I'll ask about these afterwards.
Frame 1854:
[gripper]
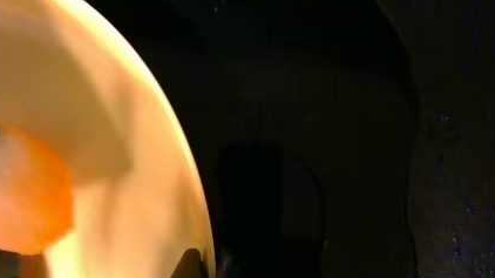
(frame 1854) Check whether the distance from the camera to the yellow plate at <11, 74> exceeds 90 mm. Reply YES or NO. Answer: YES.
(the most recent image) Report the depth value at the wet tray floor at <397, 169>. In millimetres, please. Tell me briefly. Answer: Estimated at 127 mm.
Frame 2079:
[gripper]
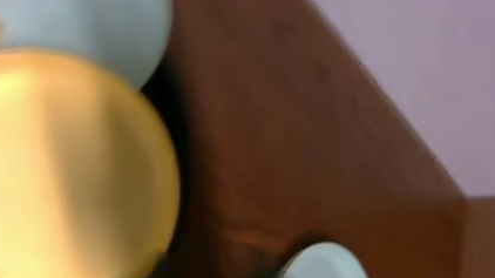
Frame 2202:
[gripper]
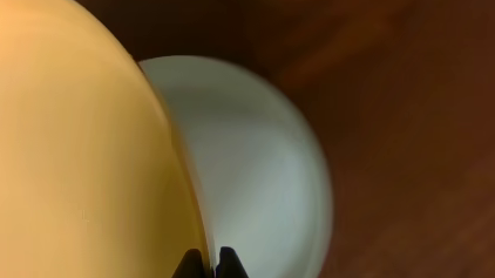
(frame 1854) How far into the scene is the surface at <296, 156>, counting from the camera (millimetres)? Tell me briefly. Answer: 126 mm or so.
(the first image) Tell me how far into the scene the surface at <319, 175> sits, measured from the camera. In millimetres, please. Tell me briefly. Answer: Maybe 126 mm.
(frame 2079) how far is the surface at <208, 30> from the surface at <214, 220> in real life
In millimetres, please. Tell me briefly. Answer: Looks like 191 mm.
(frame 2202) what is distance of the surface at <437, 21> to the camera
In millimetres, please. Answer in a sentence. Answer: I'd say 239 mm.
